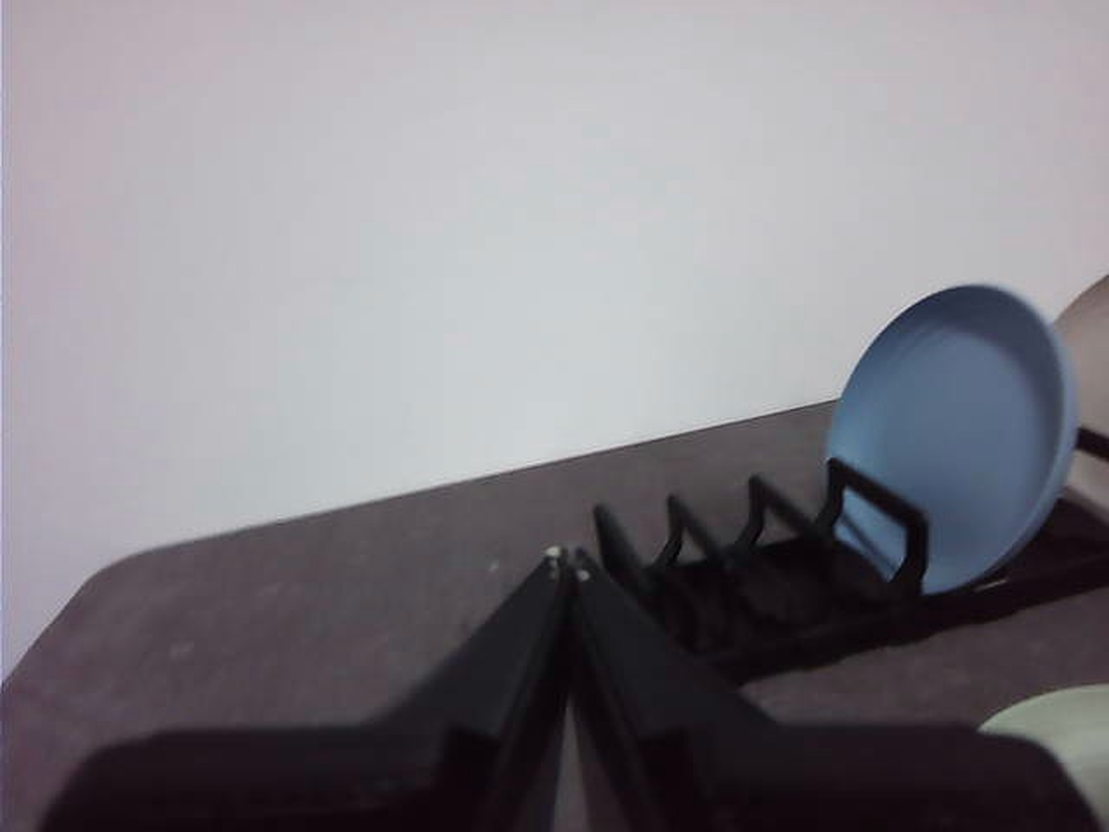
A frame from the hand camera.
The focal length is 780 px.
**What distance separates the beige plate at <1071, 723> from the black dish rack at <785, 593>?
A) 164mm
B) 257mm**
A) 164mm

